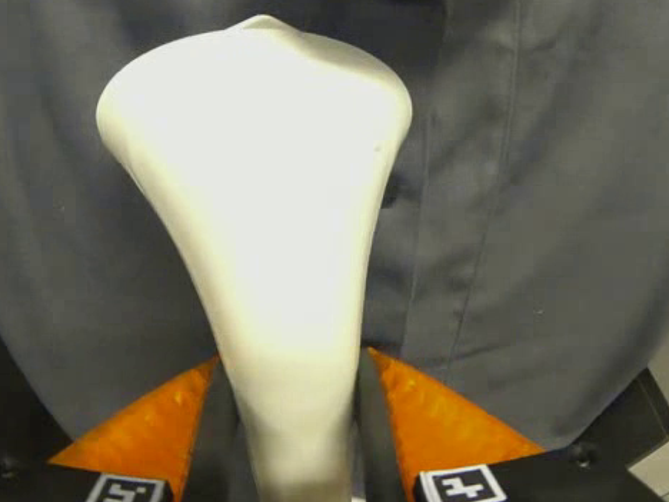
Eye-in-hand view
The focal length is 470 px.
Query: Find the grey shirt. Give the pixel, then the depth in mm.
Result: (555,123), 181 millimeters
